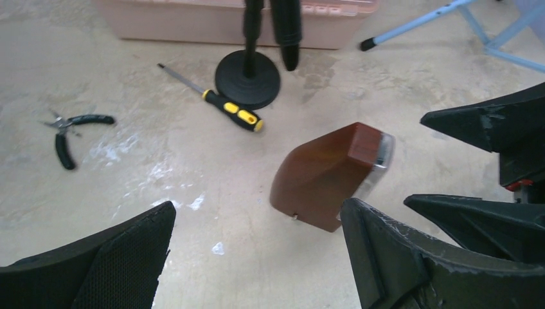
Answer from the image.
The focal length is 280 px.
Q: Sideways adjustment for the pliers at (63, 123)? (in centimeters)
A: Left 29.7 cm.
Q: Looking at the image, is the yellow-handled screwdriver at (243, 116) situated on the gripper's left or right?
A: Left.
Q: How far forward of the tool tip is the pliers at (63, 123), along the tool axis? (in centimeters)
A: Approximately 21.8 cm.
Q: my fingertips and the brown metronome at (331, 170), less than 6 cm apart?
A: Nope.
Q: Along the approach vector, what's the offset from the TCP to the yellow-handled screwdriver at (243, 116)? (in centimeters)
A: Approximately 23.9 cm.
